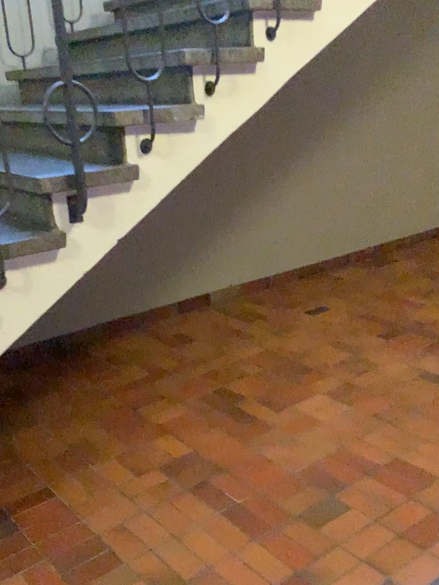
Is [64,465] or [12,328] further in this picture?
[64,465]

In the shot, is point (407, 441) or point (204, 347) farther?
point (204, 347)

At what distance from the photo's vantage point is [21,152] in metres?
2.49

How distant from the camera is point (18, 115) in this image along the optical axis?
112 inches

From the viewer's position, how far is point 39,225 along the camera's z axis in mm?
2081

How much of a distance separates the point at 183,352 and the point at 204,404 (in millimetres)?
666

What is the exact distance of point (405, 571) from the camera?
82.7 inches

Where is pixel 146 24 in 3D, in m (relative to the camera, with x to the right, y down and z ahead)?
(-0.31, -1.15, 2.79)

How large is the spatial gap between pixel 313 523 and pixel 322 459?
424 mm

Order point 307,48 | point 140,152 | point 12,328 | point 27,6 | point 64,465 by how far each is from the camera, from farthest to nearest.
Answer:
point 27,6, point 64,465, point 307,48, point 140,152, point 12,328

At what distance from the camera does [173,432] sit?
2.99 meters

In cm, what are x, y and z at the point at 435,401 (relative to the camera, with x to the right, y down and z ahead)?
(105, 53, 319)

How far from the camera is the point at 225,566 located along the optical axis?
7.04 ft

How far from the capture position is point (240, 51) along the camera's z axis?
7.72 ft

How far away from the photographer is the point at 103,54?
9.46 feet

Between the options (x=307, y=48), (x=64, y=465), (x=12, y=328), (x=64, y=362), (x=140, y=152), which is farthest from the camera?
(x=64, y=362)

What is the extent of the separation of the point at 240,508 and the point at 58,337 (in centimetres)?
206

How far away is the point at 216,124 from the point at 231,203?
2393 millimetres

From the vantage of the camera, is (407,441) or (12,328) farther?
(407,441)

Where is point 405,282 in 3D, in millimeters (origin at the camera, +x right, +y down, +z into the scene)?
(1391, -70, 4930)

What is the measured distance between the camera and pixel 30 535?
2.31m

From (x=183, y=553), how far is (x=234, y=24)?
6.17 feet

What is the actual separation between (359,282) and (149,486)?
114 inches
